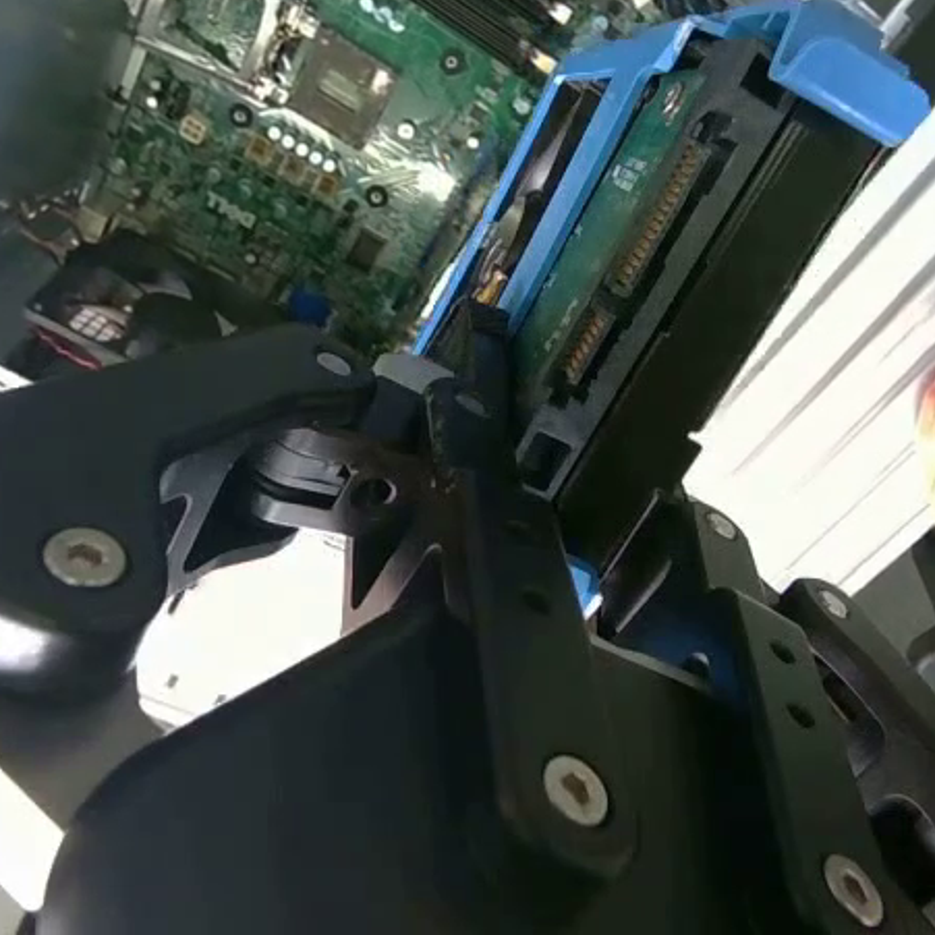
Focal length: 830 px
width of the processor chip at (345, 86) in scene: 4.1 centimeters.
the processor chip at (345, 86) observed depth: 38.6 centimeters.
